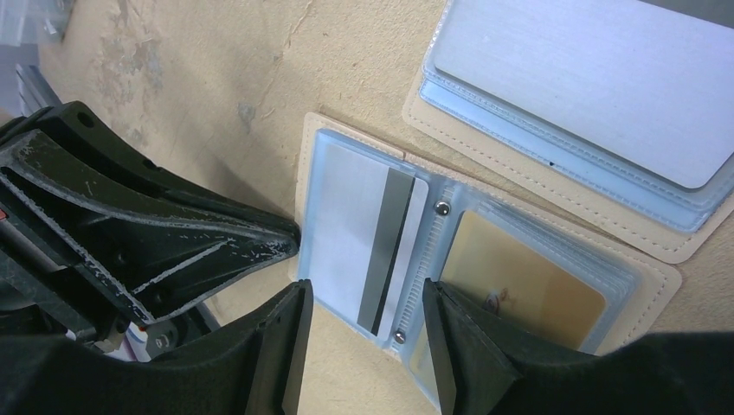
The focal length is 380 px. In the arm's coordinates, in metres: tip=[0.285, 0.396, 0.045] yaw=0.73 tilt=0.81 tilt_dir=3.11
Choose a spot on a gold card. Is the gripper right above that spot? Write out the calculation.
Gold card: pixel (498, 271)
Where the gripper would land: (407, 280)
Offset right in the picture ~ 0.040 m
Offset up in the picture ~ 0.014 m
Picture right, in the arm's axes = (cos(yaw), sin(yaw)) = (cos(0.73), sin(0.73)) = (0.745, 0.667)
Picture up, in the arm's axes = (-sin(yaw), cos(yaw)) = (-0.667, 0.745)
Move = offset right * picture right + offset up * picture up = 0.040 * (0.745, 0.667) + 0.014 * (-0.667, 0.745) = (0.020, 0.037) m
Goal = tip + move = (0.285, 0.396) + (0.020, 0.037) = (0.305, 0.433) m
Length of the move = sqrt(0.020**2 + 0.037**2) = 0.042 m
Lined up (within 0.02 m)? 0.042 >= 0.02, so no
